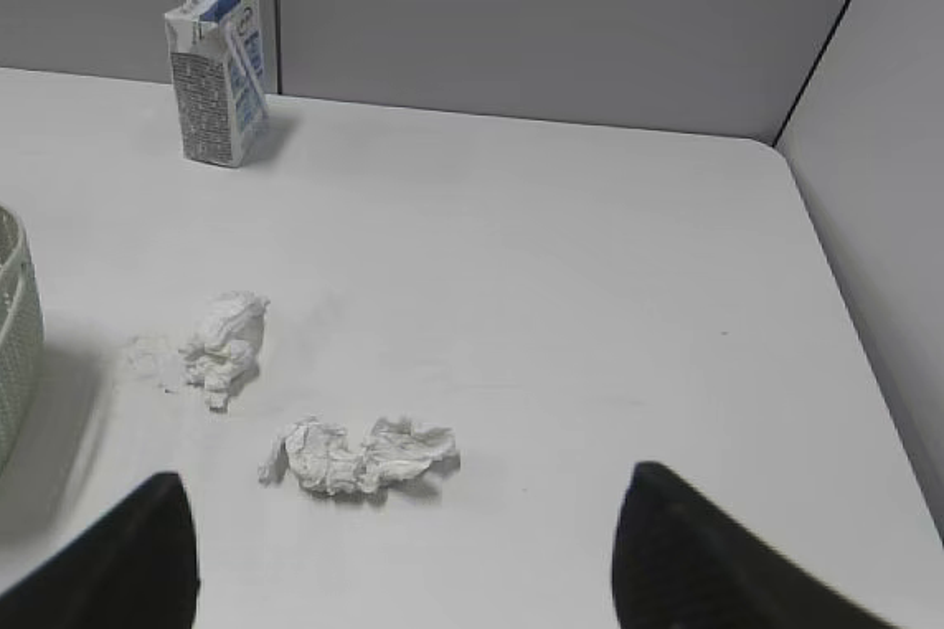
[request] how far do the fingers have to go forward to get to the white tissue wad at [400, 449]
Measure in mm. Use a full sentence.
[reply] Projected onto the approach axis, the distance from the fingertips to the white tissue wad at [400, 449] comes to 260 mm.
